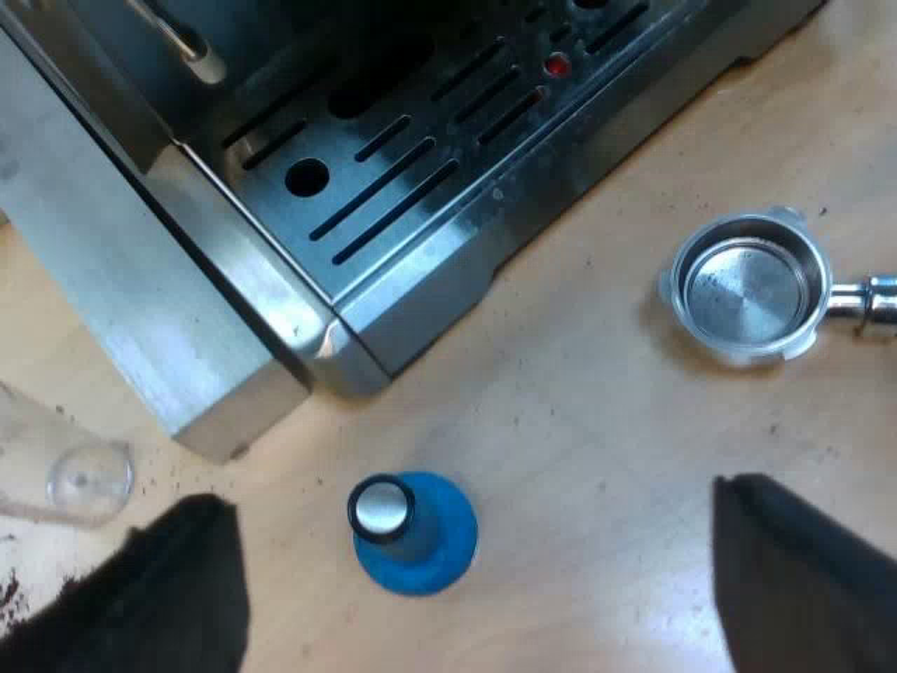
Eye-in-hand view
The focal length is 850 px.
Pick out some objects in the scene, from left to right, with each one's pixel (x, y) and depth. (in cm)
- clear plastic cup: [52, 468], 31.8 cm
- silver espresso machine: [248, 205], 35.8 cm
- blue coffee tamper: [416, 533], 29.9 cm
- metal portafilter: [756, 288], 35.4 cm

